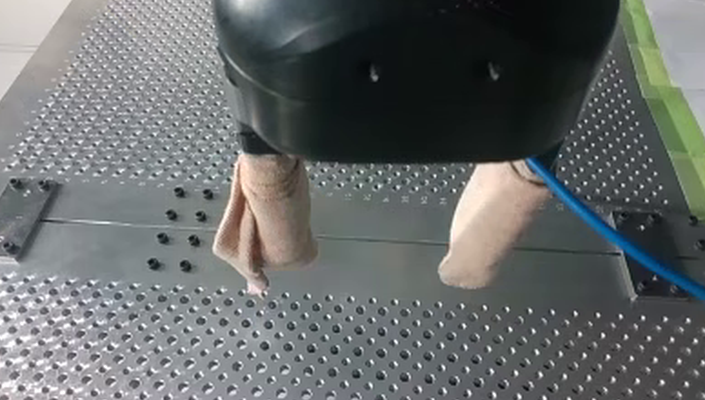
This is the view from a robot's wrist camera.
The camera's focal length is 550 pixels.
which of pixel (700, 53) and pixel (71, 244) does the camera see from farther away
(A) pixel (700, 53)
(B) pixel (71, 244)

(A) pixel (700, 53)

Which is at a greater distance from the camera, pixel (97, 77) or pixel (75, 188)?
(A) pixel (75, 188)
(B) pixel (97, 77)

(B) pixel (97, 77)

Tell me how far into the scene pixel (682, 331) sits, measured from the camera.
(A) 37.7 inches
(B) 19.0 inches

(B) 19.0 inches

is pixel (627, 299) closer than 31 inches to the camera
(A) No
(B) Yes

(B) Yes

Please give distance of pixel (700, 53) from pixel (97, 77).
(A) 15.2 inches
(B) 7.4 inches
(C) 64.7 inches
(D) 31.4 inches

(D) 31.4 inches

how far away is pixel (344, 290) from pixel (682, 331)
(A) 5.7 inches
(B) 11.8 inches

(B) 11.8 inches

